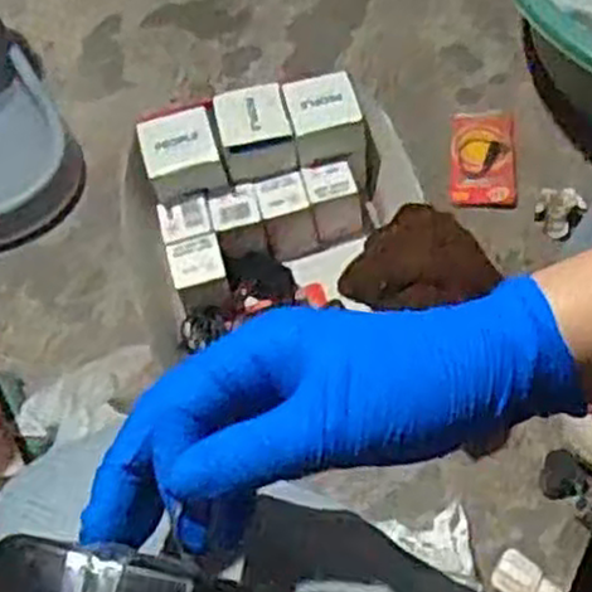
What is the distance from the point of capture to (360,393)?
292 millimetres

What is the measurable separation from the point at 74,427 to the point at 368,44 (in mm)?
525

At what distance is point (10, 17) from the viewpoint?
109.5 centimetres

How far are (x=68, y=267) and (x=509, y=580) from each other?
517 mm

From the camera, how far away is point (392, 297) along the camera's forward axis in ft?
2.476

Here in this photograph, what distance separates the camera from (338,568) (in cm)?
36.7

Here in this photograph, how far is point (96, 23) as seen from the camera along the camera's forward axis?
1098 mm

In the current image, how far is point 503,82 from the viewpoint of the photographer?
978mm

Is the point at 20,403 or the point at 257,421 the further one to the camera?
the point at 20,403

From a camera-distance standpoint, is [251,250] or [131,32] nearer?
[251,250]

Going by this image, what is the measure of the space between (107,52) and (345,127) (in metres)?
0.374

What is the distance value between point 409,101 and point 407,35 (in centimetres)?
8.9

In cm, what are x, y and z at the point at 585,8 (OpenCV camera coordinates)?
(27.6, -27.5, 82.8)

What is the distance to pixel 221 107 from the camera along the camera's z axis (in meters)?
0.852

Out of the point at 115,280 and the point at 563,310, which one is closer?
the point at 563,310

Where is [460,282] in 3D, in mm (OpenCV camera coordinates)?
(135, -11, 737)

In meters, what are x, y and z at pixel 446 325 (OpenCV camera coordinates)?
(0.051, 0.010, 0.308)

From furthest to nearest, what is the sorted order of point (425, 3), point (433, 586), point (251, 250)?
point (425, 3) > point (251, 250) > point (433, 586)

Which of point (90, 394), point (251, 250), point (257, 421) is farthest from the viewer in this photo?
point (251, 250)

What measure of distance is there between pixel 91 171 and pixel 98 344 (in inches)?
8.59

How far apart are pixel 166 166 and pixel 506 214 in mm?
334

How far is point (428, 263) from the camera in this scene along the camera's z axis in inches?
29.38

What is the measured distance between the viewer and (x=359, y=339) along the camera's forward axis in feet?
1.004
